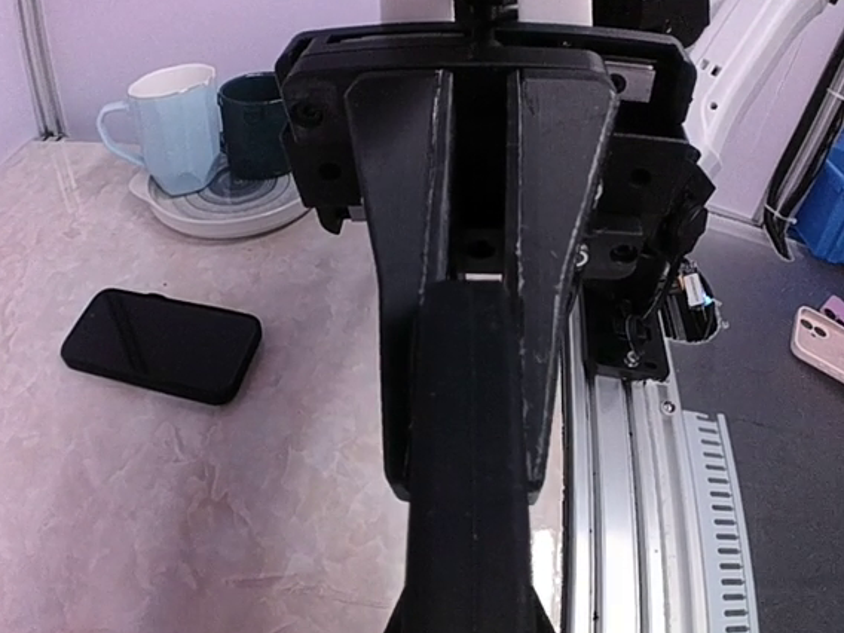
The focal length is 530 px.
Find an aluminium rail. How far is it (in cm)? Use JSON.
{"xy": [636, 477], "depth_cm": 32.9}
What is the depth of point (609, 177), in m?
0.123
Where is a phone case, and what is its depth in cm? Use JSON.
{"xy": [465, 581], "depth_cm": 4.4}
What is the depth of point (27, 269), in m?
0.366
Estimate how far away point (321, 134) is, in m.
0.113
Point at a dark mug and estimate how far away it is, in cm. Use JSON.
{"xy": [257, 121], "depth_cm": 42.2}
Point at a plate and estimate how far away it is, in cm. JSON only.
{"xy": [220, 213], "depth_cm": 43.2}
